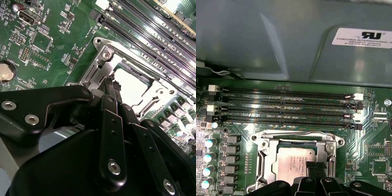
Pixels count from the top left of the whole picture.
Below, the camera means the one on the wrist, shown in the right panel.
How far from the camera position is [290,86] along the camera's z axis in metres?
0.180

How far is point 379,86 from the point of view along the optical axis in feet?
0.581

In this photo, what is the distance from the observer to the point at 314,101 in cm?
17.6

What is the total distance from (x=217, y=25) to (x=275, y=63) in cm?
6.1

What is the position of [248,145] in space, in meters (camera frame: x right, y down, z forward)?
(-0.049, 0.051, 0.177)

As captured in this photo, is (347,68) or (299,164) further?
(299,164)

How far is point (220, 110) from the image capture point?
17.0 centimetres

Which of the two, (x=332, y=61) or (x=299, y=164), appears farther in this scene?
(x=299, y=164)

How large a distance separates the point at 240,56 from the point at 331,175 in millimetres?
144

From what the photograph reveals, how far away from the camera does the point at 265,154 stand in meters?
0.172

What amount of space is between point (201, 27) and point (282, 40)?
0.129 ft

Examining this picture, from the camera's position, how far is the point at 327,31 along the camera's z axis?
0.068 m

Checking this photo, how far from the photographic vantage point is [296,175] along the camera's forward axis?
0.542 ft

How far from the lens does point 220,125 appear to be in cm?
17.7

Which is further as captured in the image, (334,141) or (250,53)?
(334,141)

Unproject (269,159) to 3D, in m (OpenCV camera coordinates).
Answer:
(-0.025, 0.064, 0.169)

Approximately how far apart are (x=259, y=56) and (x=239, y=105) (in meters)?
0.080
